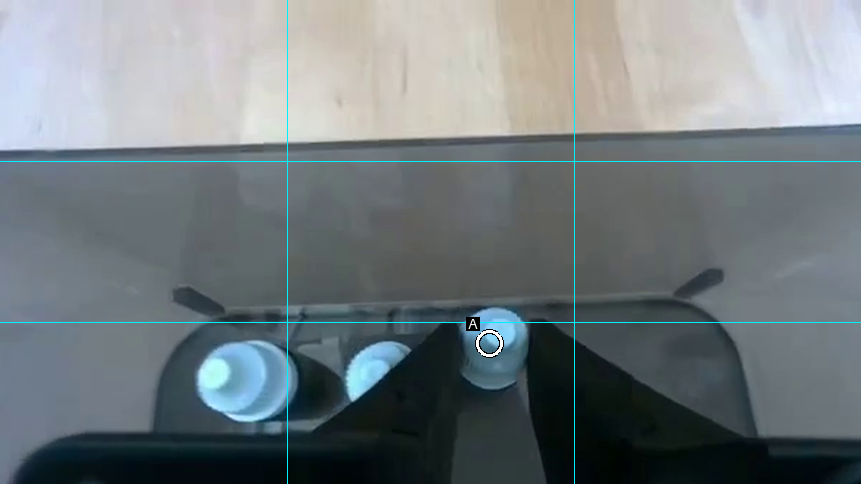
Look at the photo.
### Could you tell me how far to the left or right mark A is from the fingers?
0.2 cm to the left, more or less.

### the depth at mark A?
Estimated at 9.8 cm.

